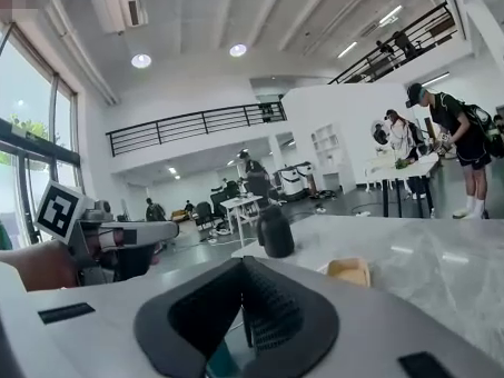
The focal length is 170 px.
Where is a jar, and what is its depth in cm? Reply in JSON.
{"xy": [276, 230], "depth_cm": 64.0}
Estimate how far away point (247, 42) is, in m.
5.46
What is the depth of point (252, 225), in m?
3.74
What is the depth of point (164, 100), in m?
4.76
